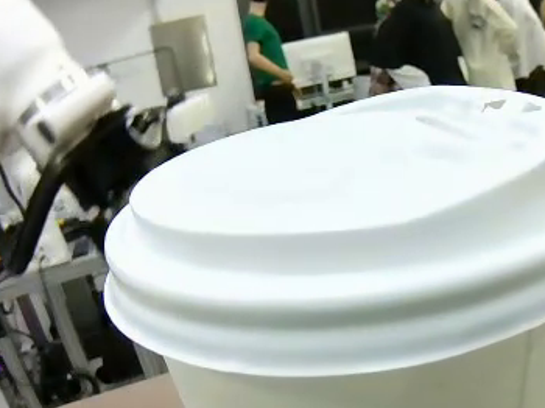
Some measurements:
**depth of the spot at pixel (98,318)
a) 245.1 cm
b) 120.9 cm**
a)

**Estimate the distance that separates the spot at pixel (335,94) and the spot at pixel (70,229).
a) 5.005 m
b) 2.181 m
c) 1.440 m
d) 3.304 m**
d)

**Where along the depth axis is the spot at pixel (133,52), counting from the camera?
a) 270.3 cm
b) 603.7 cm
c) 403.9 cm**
b)

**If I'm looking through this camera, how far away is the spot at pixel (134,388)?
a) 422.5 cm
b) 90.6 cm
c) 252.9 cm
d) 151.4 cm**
b)

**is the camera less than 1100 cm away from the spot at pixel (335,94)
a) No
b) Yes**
b)

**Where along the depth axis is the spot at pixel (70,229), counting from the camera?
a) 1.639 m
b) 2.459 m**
b)

